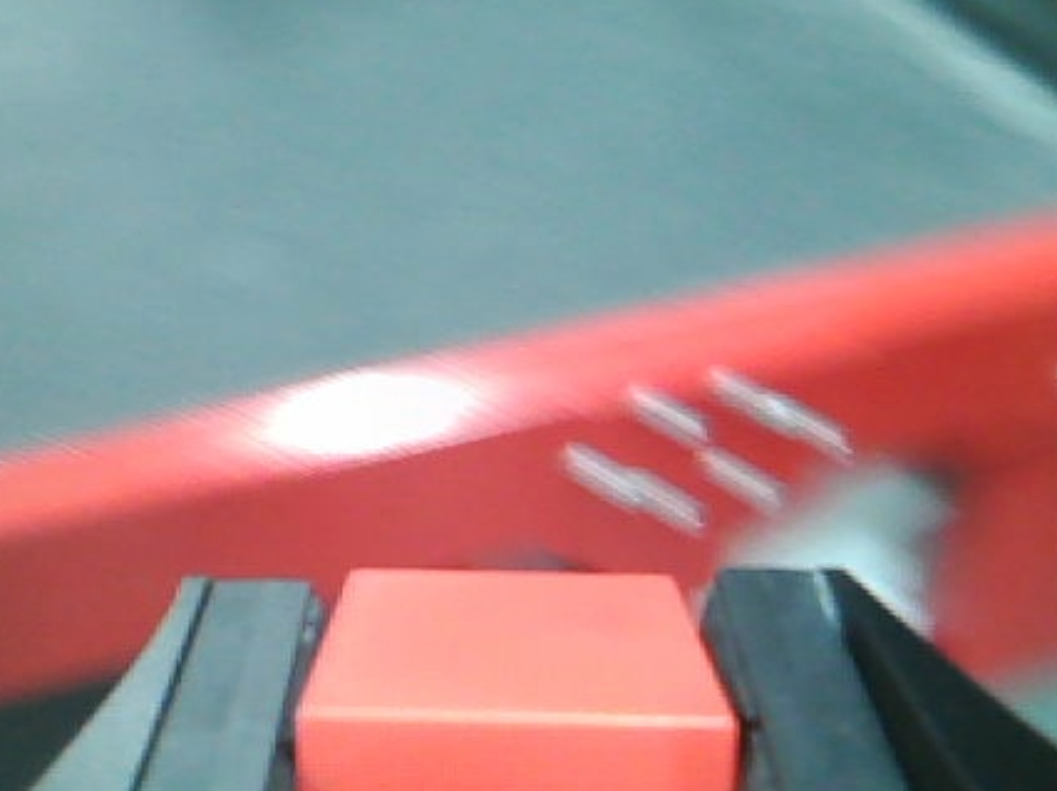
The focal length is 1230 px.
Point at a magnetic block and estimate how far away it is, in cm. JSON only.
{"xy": [517, 737], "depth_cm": 9.0}
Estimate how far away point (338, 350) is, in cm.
53.7
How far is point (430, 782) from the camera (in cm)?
9.1
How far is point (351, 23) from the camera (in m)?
0.774
